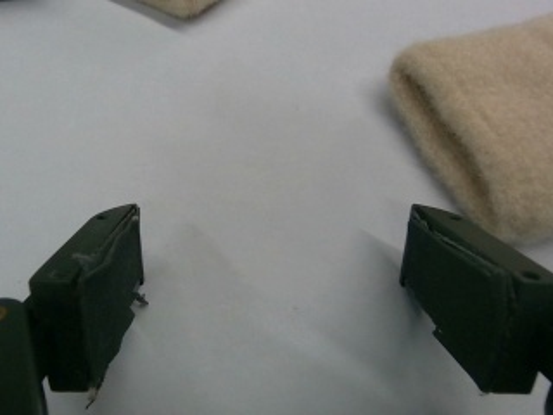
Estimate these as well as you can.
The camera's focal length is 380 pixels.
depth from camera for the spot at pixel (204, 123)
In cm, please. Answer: 13.5 cm.
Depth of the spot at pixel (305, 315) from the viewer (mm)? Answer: 106 mm.
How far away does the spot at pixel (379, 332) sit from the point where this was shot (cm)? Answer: 10.6 cm.
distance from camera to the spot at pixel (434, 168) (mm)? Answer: 130 mm.
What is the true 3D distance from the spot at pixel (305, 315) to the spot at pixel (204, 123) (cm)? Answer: 7.5 cm.
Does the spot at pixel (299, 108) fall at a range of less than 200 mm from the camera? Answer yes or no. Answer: Yes.
